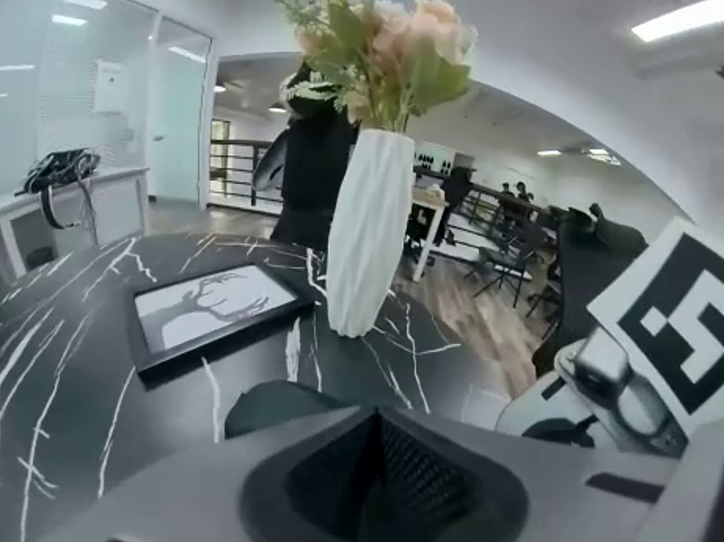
**Question:** Give your best guess for how wide the white vase is. I need it in cm. A rough figure will do.
**Answer:** 7 centimetres

**Question:** Depth to the white vase, please. I need it in cm. A rough figure will do.
**Answer:** 19 centimetres

